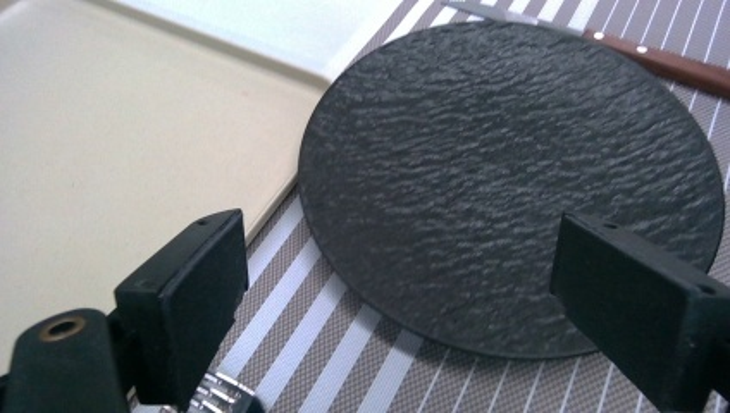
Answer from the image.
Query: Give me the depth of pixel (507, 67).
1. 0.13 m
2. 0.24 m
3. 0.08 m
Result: 2
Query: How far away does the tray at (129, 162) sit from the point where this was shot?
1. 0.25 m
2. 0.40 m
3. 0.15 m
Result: 1
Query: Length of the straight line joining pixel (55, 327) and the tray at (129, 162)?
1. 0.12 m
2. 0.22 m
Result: 2
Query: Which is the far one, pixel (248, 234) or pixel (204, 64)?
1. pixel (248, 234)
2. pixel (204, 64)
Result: 2
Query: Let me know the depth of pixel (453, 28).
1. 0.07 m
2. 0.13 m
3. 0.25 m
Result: 3
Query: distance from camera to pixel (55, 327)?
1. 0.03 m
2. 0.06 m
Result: 2
